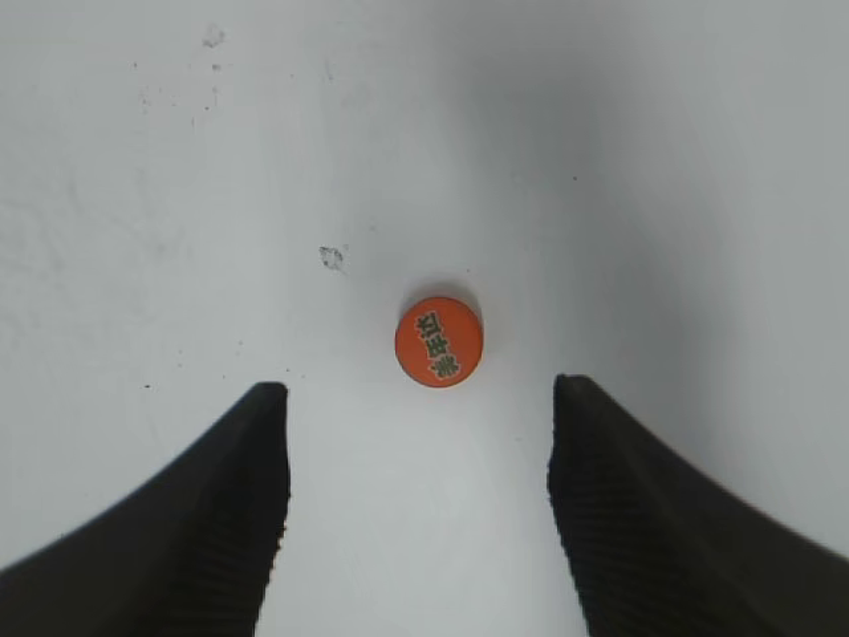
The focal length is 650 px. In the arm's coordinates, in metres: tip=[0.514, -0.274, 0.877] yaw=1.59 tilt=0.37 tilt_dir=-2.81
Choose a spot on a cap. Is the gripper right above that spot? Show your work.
Cap: at (438, 337)
Spot straight below the gripper: (446, 358)
Error right in the picture ≈ -0.003 m
Error up in the picture ≈ 0.006 m
Picture right, in the arm's axes = (cos(yaw), sin(yaw)) = (cos(1.59), sin(1.59)) = (-0.019, 1.000)
Picture up, in the arm's axes = (-sin(yaw), cos(yaw)) = (-1.000, -0.019)
Move = error right * picture right + error up * picture up = -0.003 * (-0.019, 1.000) + 0.006 * (-1.000, -0.019) = (-0.006, -0.003) m
Target = tip + move = (0.514, -0.274) + (-0.006, -0.003) = (0.508, -0.277) m
Length of the move = sqrt((-0.006)^2 + (-0.003)^2) = 0.007 m
Lined up (within 0.02 m)? 0.007 < 0.02, so yes
